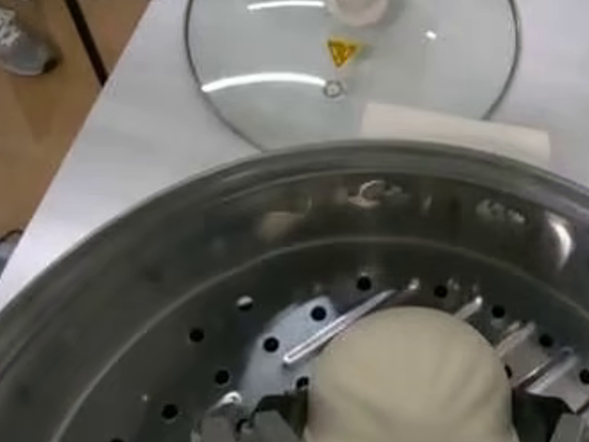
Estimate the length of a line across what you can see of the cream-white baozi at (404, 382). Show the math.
Real size ≈ 7.8 cm
Endpoints: (310, 382), (509, 382)
Size in the image = 509 - 310 = 199 px
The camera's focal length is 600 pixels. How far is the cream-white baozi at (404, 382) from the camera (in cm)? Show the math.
Depth = focal length * real size / size in the image = 600 * 7.8 / 199 = 23.5 cm
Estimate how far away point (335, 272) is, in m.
0.269
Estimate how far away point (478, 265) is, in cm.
27.0
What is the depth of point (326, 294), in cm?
26.6
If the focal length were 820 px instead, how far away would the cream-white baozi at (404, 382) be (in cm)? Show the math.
Depth = focal length * real size / size in the image = 820 * 7.8 / 199 = 32.1 cm
